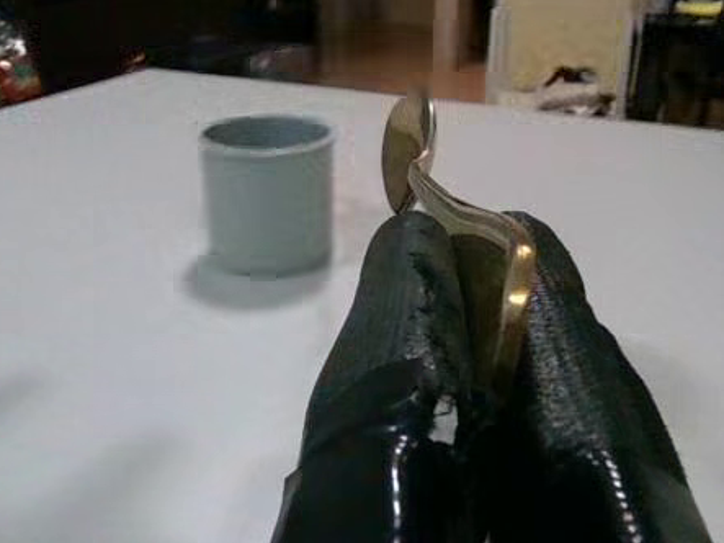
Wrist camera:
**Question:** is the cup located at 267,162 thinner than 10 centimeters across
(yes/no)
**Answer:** yes

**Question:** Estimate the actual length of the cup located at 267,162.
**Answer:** approx. 10.0 centimeters

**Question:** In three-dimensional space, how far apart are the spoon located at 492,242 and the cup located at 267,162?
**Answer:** approx. 28.9 centimeters

